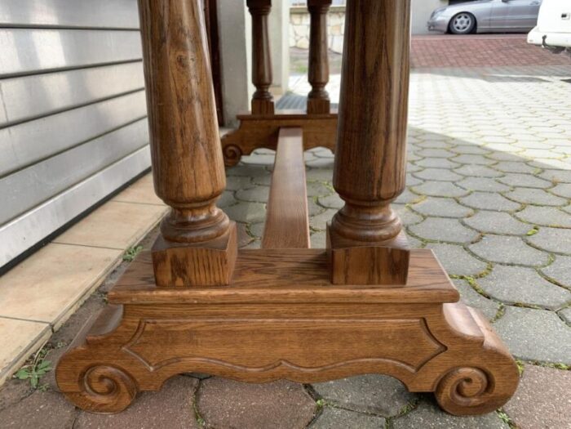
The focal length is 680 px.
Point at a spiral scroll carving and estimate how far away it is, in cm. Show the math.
Position in the image: (107, 390)
Edge pixels: (76, 398), (136, 387)
Size in pixels = sqrt((136 - 76)^2 + (398 - 387)^2) = 61 px
True size ≈ 9.3 cm
Depth = focal length * true size / size in pixels = 680 * 9.3 / 61 = 103.7 cm
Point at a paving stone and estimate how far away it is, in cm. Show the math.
Position in the image: (152, 408)
Edge pixels: (54, 426), (192, 399)
Size in pixels = sqrt((192 - 54)^2 + (426 - 399)^2) = 141 px
True size ≈ 21.5 cm
Depth = focal length * true size / size in pixels = 680 * 21.5 / 141 = 103.7 cm
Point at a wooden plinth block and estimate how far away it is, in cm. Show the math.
Position in the image: (288, 334)
Edge pixels: (82, 334), (497, 337)
Size in pixels = sqrt((497 - 82)^2 + (337 - 334)^2) = 415 px
True size ≈ 61.5 cm
Depth = focal length * true size / size in pixels = 680 * 61.5 / 415 = 100.8 cm
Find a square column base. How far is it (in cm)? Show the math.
Position in the image: (196, 261)
Edge pixels: (153, 268), (236, 254)
Size in pixels = sqrt((236 - 153)^2 + (268 - 254)^2) = 84 px
True size ≈ 12.1 cm
Depth = focal length * true size / size in pixels = 680 * 12.1 / 84 = 98.0 cm
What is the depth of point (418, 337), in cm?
100.6
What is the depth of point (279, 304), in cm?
99.7
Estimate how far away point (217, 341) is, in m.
1.023
